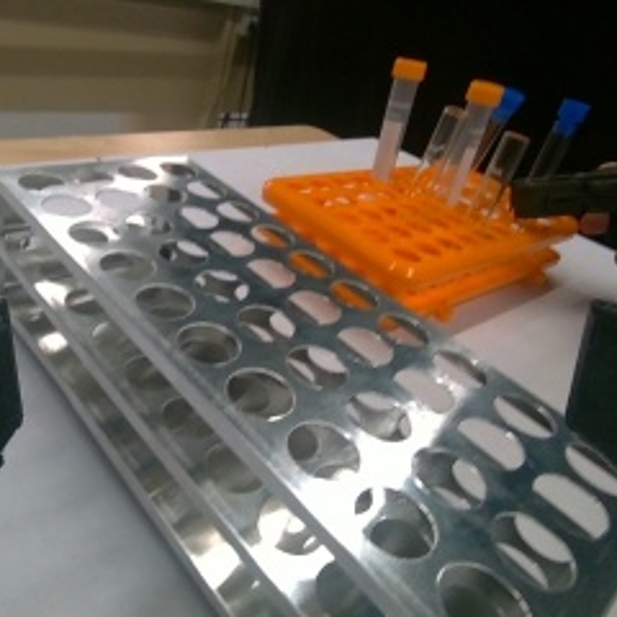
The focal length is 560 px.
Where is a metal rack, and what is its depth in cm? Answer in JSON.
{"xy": [361, 482], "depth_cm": 13.2}
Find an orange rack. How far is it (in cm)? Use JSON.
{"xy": [435, 250], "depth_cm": 33.1}
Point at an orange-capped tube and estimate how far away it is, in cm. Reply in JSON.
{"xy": [410, 70], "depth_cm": 37.8}
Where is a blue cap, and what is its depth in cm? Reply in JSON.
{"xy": [512, 101], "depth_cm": 39.1}
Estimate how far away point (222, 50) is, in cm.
183.9
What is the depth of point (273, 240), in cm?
23.6
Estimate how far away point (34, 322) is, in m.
0.245
